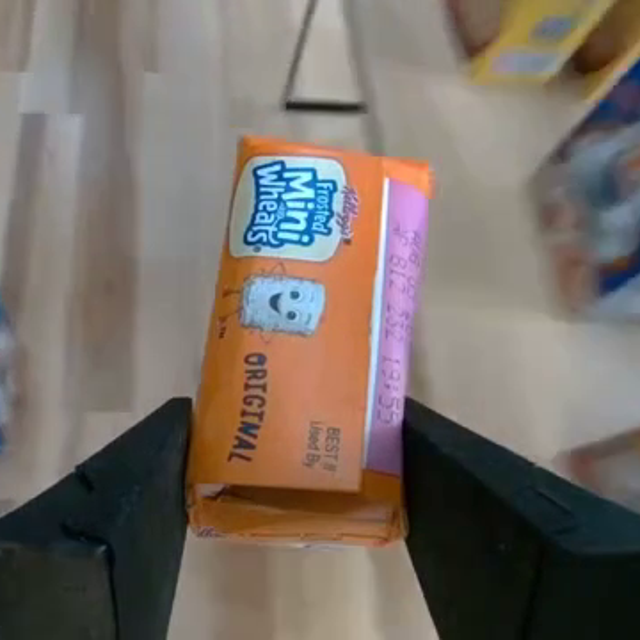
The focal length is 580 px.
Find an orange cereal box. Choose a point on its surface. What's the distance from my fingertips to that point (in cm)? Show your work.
Where the fingertips would meet: at (296, 418), depth ≈ 10.9 cm
Orange cereal box: at (310, 338), depth ≈ 9.6 cm
Ahead = object depth - fingertip depth = 9.6 - 10.9 = -1.3 cm
Right of the fingertips ≈ 0.1 cm
Down from the fingertips ≈ -1.5 cm
Distance = √(ahead² + right² + down²) = √((-1.3)² + 0.1² + (-1.5)²) = 2.0 cm
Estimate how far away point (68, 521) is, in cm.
6.2
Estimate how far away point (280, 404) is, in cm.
9.2
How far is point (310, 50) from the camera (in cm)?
49.9
